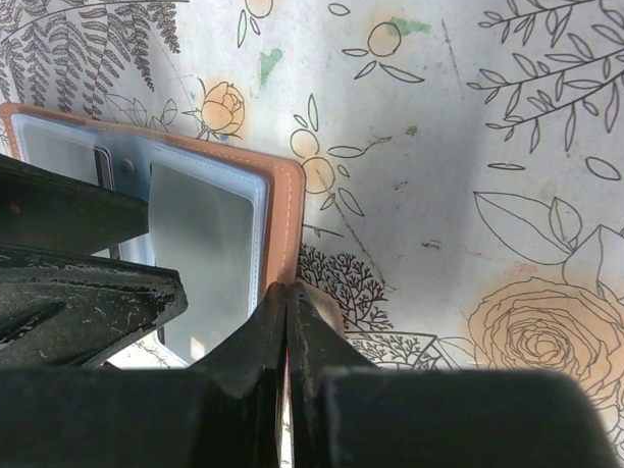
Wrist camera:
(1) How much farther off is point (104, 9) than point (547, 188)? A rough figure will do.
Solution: 50 mm
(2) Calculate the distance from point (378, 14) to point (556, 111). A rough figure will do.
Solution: 47 mm
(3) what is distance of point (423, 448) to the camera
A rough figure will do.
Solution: 30 mm
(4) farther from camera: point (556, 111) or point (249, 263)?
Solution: point (249, 263)
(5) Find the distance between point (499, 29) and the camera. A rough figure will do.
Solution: 97 mm
